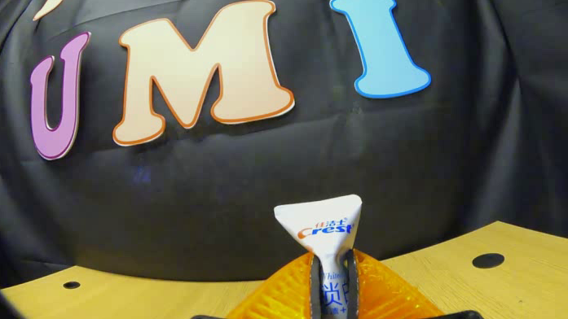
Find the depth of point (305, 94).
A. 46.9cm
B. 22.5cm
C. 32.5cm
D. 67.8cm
A.
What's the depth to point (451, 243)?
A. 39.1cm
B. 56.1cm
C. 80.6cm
A.
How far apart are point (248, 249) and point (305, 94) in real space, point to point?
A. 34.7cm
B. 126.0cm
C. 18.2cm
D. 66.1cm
A.
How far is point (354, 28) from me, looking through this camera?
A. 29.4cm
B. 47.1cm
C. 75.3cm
B.
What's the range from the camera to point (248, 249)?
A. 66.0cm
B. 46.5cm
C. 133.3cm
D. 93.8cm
B.
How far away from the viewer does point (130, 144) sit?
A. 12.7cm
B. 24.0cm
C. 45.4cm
C.
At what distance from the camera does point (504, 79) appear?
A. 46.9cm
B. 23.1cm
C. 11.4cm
A.
